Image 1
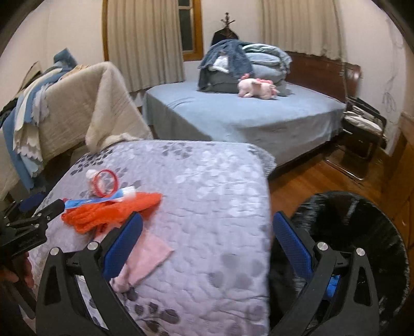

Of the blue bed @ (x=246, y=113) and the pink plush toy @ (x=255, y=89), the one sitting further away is the pink plush toy.
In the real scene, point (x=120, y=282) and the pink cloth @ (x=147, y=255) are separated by 6.1 centimetres, point to point.
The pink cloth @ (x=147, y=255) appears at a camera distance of 19.4 centimetres.
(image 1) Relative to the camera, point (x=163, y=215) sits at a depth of 25.6 centimetres.
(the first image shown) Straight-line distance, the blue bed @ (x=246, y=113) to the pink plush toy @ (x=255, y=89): 45.3 centimetres.
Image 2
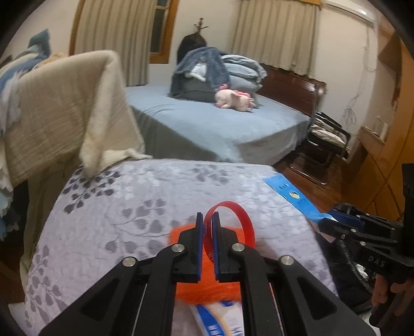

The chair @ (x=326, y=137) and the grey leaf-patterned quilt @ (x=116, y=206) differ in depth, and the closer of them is the grey leaf-patterned quilt.
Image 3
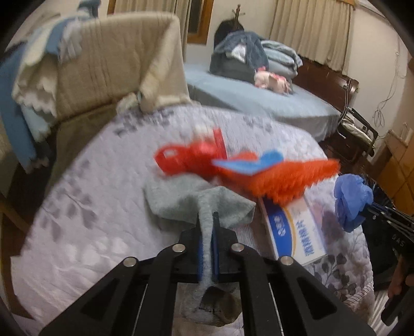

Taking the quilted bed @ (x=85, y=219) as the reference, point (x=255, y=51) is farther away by 85.6 centimetres.
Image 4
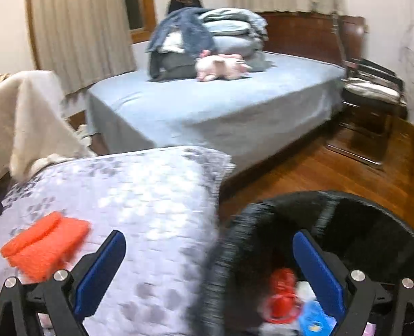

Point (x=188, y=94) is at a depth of 90.3 centimetres.
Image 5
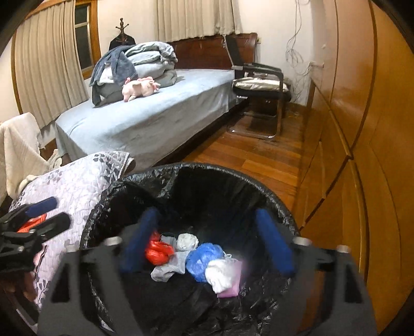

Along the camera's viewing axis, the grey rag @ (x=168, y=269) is 28.0 centimetres out.
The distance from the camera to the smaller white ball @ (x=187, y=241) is 34.0 centimetres.
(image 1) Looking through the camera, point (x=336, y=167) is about 107.7 centimetres away.
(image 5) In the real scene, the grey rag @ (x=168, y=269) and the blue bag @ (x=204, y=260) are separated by 9.2 centimetres, point to point.
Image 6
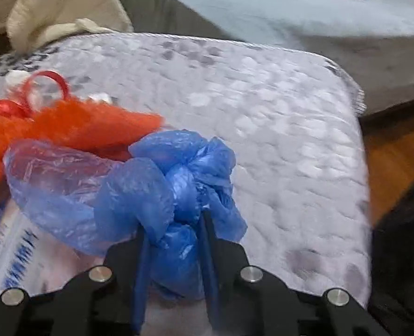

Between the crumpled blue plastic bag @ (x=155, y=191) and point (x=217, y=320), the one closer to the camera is point (x=217, y=320).
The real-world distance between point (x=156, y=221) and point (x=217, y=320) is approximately 4.2 centimetres.
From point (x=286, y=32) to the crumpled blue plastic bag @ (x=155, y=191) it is 59.0 centimetres.
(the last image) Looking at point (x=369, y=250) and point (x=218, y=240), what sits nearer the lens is point (x=218, y=240).
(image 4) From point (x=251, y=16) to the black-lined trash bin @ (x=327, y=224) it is 136.7 centimetres.
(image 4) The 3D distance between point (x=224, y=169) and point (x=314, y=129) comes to 100.3 centimetres.
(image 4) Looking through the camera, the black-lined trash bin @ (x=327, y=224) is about 25.8 centimetres away.
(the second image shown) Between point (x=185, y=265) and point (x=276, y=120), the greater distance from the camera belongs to point (x=276, y=120).
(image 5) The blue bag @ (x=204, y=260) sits 25.7 centimetres from the camera.
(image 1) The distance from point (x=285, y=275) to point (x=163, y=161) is 34.8 centimetres.
